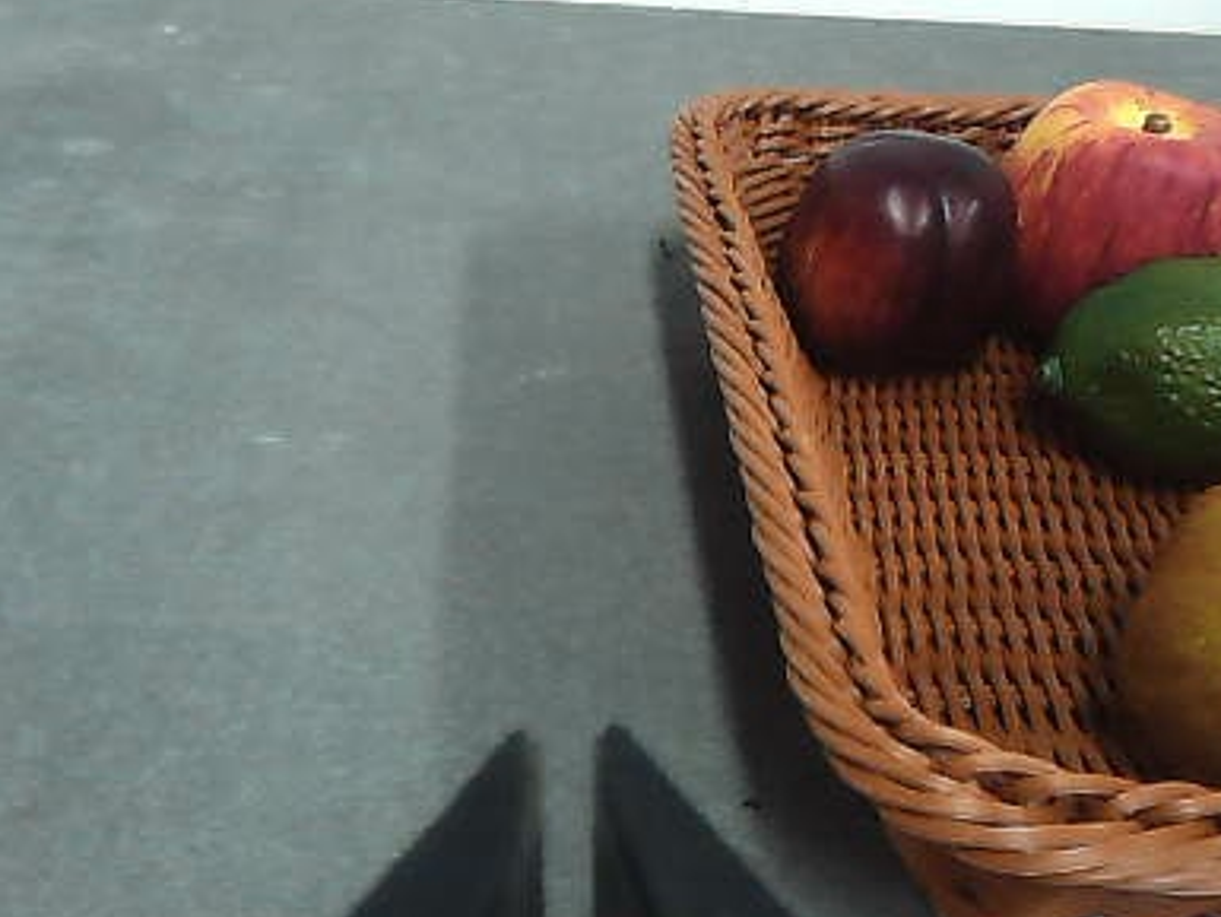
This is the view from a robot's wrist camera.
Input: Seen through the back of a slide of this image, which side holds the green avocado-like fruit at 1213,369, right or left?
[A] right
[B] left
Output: [B] left
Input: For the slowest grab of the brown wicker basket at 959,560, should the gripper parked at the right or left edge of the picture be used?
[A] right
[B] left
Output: [B] left
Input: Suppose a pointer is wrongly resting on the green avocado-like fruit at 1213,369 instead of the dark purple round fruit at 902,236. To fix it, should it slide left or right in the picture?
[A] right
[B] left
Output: [B] left
